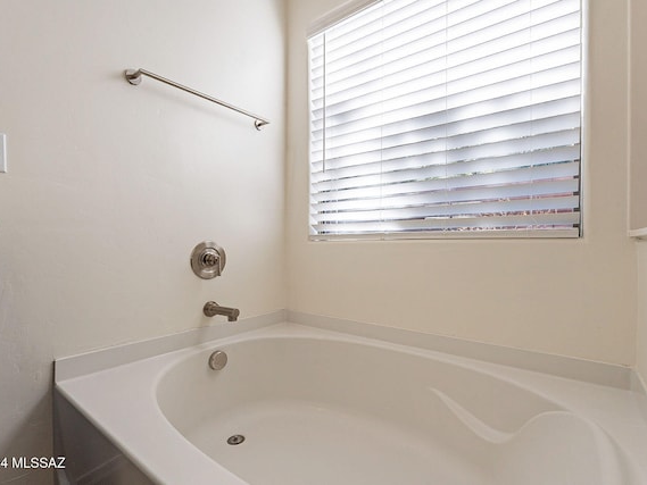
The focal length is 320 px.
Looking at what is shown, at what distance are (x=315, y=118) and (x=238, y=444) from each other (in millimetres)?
1451

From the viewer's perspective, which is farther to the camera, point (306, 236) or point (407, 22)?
point (306, 236)

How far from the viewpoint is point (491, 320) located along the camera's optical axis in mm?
1048

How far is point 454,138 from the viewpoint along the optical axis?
1.15 meters

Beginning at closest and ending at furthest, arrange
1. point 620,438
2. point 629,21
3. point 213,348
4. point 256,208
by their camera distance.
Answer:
point 620,438
point 629,21
point 213,348
point 256,208

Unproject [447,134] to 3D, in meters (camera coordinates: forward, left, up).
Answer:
(1.16, -0.46, 0.40)

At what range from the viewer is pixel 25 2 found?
0.88 meters

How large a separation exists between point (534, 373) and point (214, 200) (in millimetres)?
1304

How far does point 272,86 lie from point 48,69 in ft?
2.97

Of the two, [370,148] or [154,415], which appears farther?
[370,148]

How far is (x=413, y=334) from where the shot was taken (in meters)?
1.22

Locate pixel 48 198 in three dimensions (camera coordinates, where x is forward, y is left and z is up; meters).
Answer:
(0.92, 0.79, 0.13)

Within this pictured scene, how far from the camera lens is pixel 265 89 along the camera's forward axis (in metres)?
1.55

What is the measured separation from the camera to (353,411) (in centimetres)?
126

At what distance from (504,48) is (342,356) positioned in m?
1.26

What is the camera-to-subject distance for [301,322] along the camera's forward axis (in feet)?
5.22

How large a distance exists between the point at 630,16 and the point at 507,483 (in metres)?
1.27

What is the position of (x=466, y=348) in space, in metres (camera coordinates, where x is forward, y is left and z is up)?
(1.10, -0.50, -0.37)

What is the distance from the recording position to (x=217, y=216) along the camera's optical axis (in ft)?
4.42

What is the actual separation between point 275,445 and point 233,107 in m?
1.33

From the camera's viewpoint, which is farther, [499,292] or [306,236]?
[306,236]

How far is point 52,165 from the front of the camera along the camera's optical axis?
93 cm

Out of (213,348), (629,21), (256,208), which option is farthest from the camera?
(256,208)
